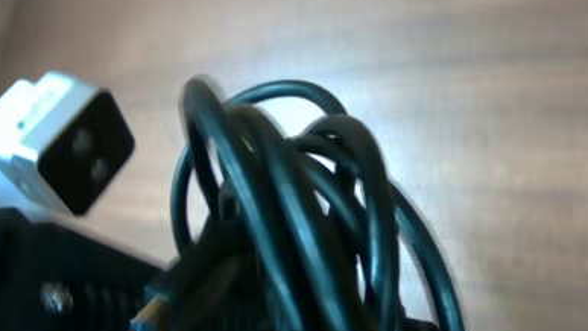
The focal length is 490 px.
nearest to cam (the spot at [110, 192]|the spot at [63, 116]): The spot at [63, 116]
camera depth of the spot at [445, 17]: 39.4 centimeters
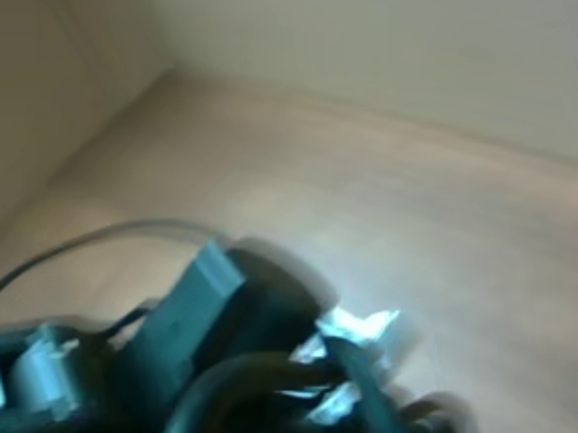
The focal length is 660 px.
nearest to cam (the spot at [325, 117]|the spot at [572, 327]): The spot at [572, 327]
camera depth of the spot at [339, 146]: 81.3 centimeters
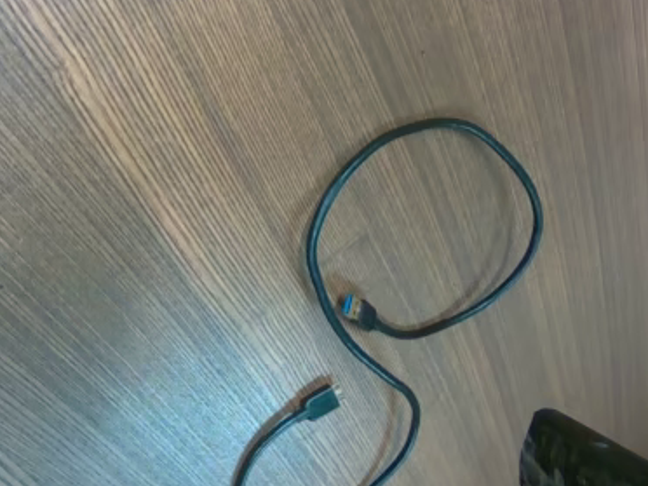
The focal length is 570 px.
camera depth of the spot at [573, 267]: 47.6 centimeters
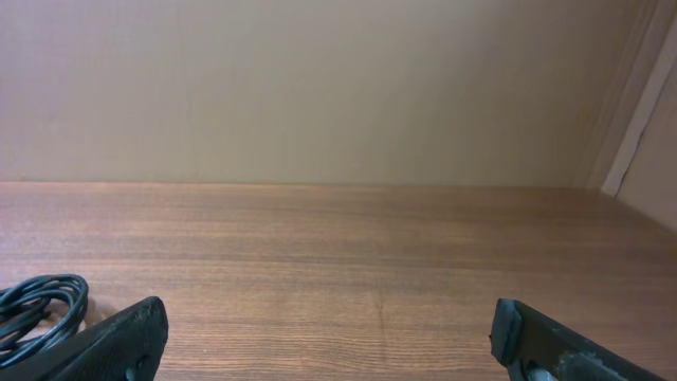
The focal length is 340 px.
camera depth of the spot at [250, 102]: 57.2 centimeters
